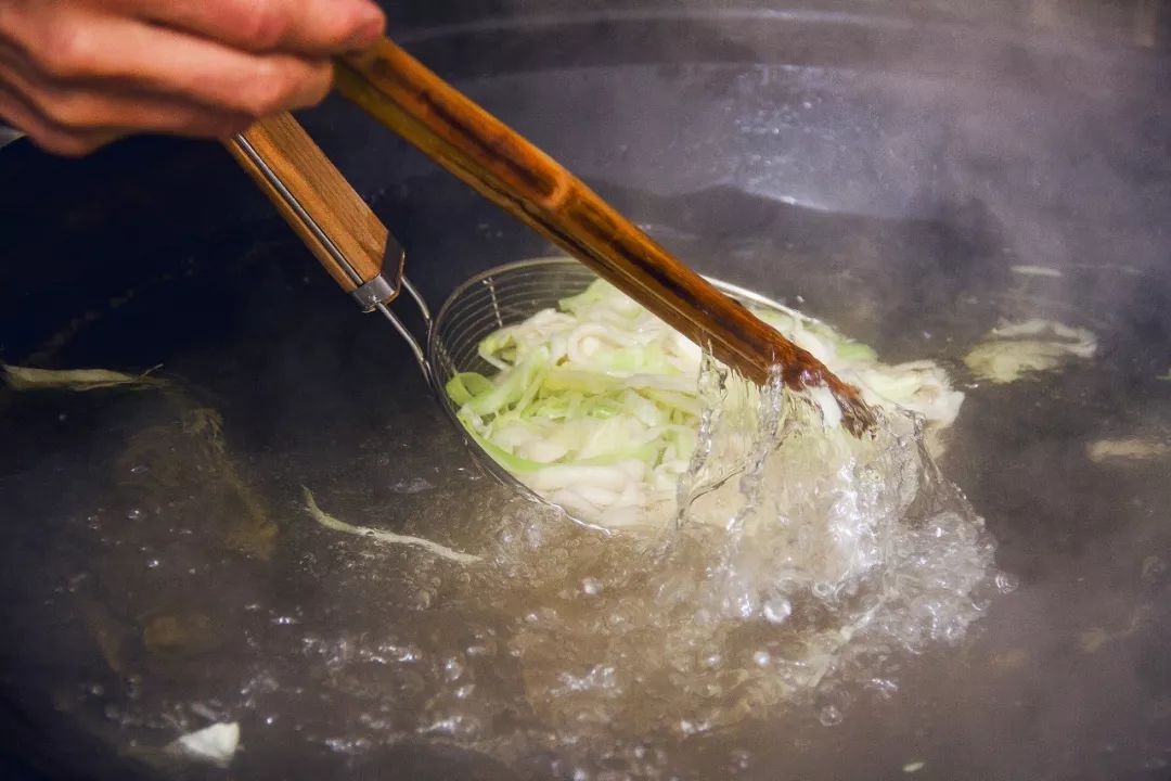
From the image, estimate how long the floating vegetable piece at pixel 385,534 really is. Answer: 0.054 metres
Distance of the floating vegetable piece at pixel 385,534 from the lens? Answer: 0.390 metres
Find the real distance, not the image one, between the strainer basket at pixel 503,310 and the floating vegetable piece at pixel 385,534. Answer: 0.116 metres
